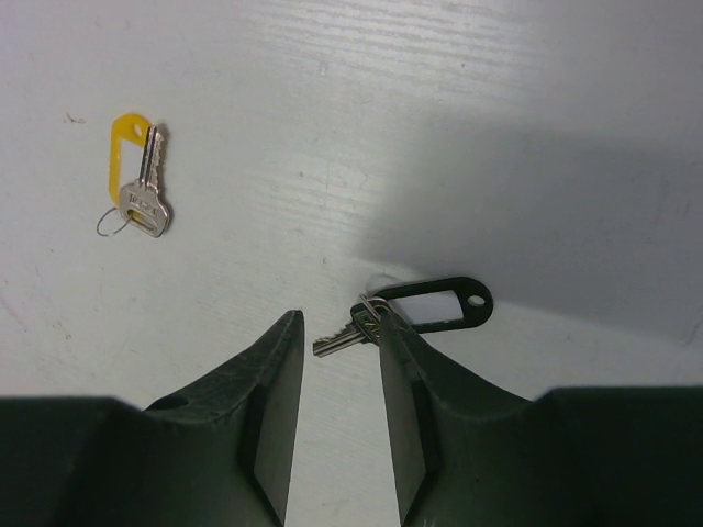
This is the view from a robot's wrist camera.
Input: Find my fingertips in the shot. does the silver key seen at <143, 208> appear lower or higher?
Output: higher
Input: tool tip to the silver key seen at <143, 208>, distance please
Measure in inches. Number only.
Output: 4.4
